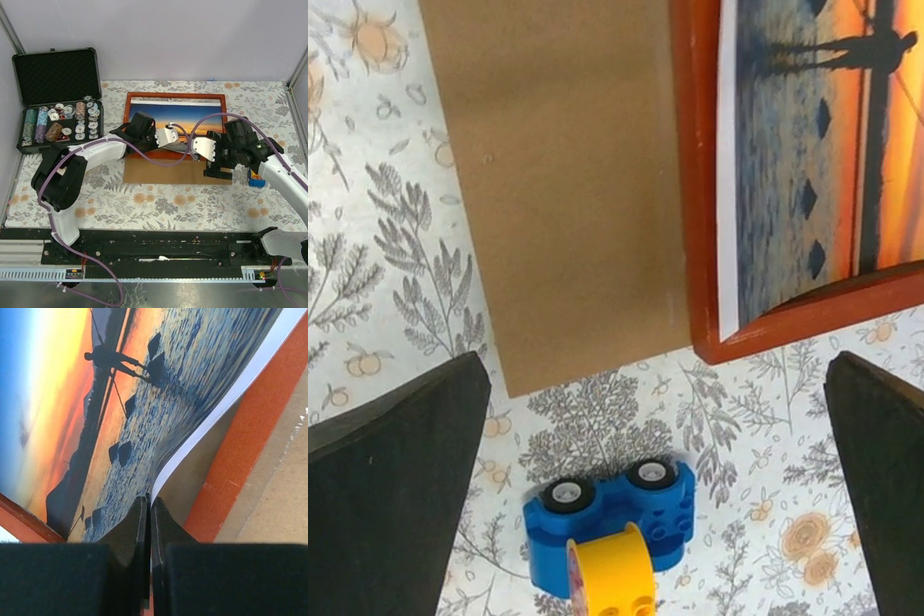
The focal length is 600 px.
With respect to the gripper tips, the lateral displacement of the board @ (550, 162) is two inches to the left.
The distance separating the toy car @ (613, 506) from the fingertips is eight inches.
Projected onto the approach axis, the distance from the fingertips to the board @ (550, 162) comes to five inches.
